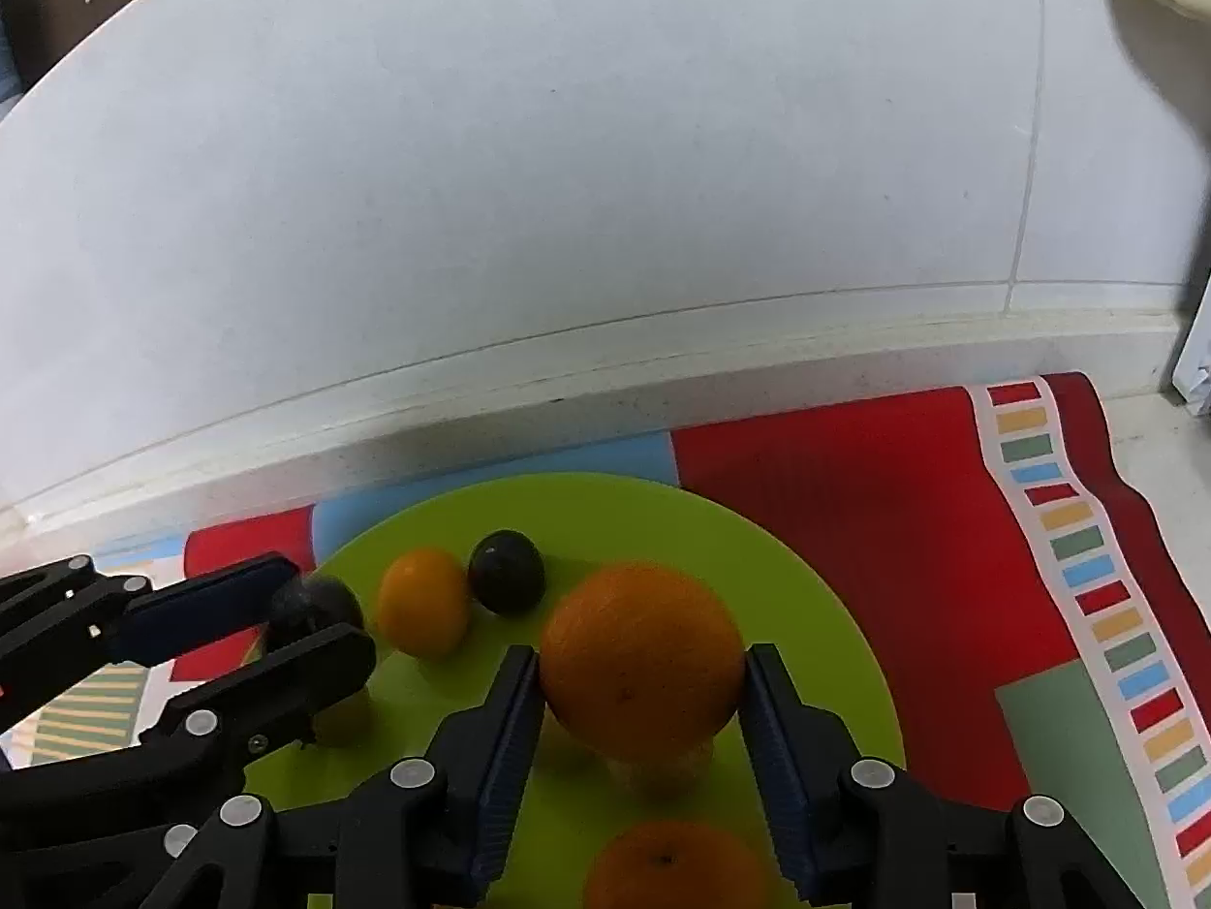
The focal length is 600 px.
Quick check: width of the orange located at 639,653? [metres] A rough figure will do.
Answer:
To fit around the orange located at 639,653, the fingers should spread 0.04 metres.
